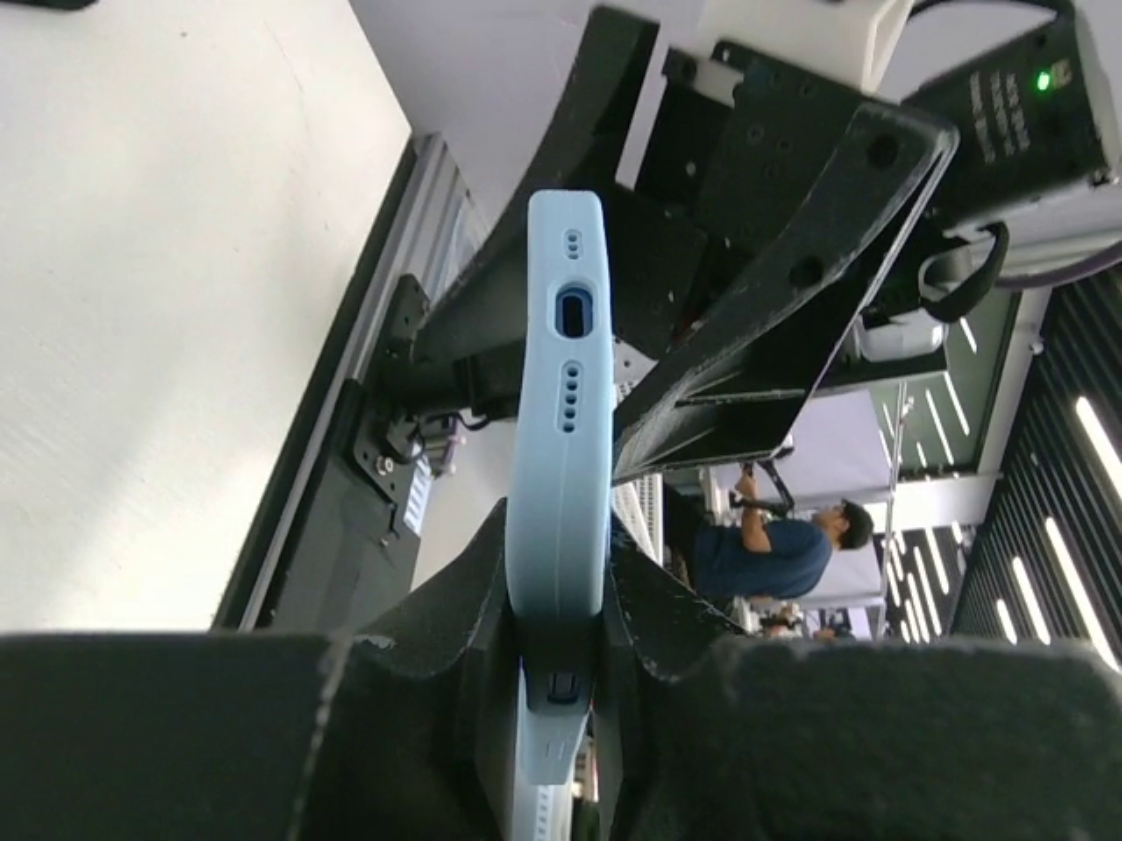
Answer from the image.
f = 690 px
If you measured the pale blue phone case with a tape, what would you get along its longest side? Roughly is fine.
About 4 in, I think.
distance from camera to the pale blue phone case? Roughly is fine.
Roughly 3 in.
